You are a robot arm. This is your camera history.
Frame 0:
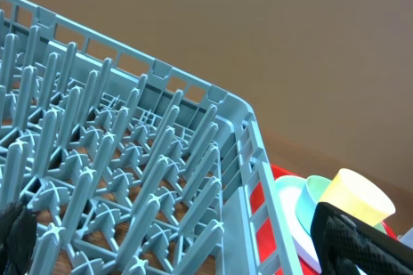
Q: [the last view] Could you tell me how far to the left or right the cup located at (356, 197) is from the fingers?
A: 22.8 centimetres to the right
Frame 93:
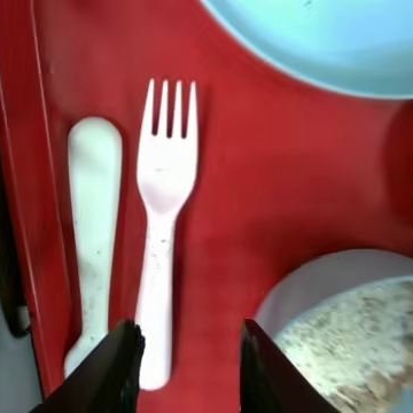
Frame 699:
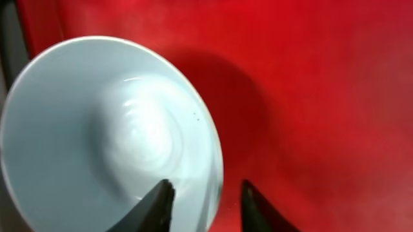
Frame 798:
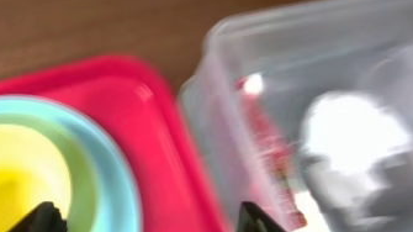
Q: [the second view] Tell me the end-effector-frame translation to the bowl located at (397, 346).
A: 10.2 centimetres to the right; 6.8 centimetres down; 6.2 centimetres forward
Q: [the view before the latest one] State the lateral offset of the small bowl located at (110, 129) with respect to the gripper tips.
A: 6.7 centimetres to the left
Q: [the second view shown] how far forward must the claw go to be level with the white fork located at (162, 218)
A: 7.5 centimetres
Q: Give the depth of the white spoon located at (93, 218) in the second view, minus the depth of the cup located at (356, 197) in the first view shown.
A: -19.6 centimetres
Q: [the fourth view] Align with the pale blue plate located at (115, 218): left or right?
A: left
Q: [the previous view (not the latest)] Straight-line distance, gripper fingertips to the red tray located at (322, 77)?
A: 9.3 centimetres
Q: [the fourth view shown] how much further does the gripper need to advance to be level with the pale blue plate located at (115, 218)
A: 15.1 centimetres
